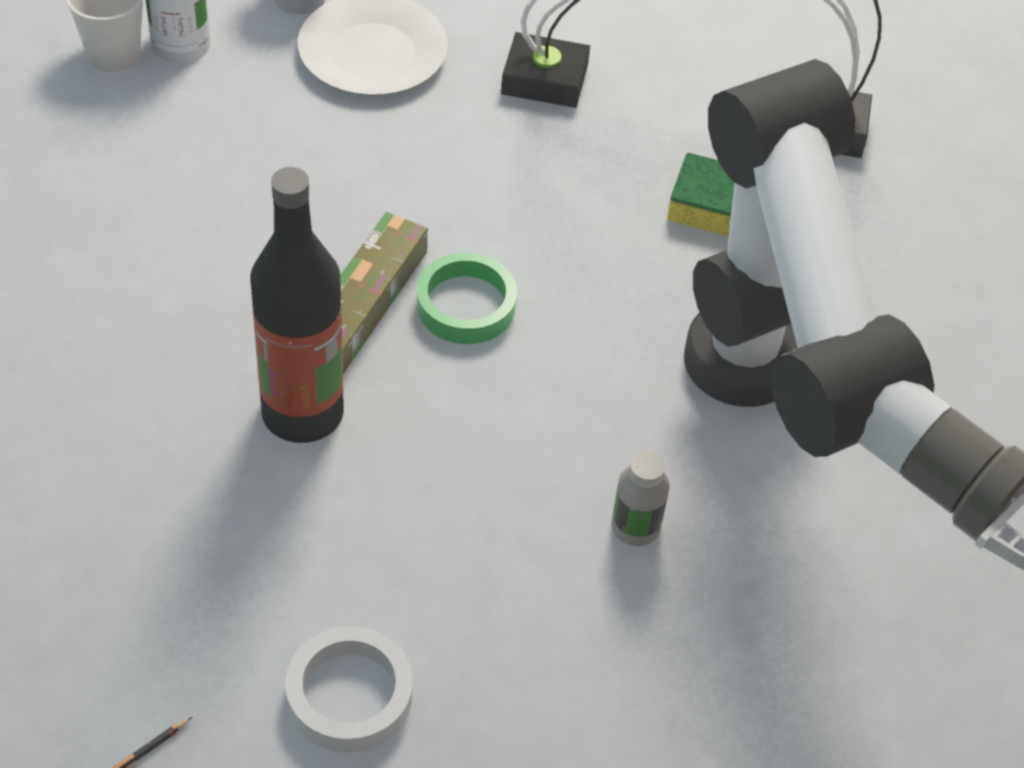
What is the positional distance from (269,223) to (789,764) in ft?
2.441

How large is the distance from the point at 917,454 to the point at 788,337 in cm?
39.1

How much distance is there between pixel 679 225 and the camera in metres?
1.867

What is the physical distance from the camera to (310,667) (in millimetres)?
1519

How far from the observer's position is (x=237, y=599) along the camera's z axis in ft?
5.146

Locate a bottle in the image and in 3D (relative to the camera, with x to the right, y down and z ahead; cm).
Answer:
(640, 500), at (11.0, 9.9, 157.3)

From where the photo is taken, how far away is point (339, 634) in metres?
1.526

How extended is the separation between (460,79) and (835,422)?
77.4 cm

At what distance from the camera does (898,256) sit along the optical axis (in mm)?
1858

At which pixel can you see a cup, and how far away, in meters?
[109,31], 1.904 meters

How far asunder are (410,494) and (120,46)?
62.2 cm

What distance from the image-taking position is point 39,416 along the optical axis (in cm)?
167.5

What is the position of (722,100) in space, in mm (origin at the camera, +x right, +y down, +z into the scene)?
(174, -234, 1519)

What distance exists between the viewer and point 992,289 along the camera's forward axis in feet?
6.028

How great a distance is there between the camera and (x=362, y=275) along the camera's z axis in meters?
1.753

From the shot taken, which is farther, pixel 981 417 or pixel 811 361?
pixel 981 417

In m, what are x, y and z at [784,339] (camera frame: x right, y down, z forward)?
(0.257, -0.042, 1.736)

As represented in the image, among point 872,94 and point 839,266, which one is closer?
point 839,266

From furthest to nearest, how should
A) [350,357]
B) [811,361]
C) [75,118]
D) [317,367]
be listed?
[75,118]
[350,357]
[317,367]
[811,361]
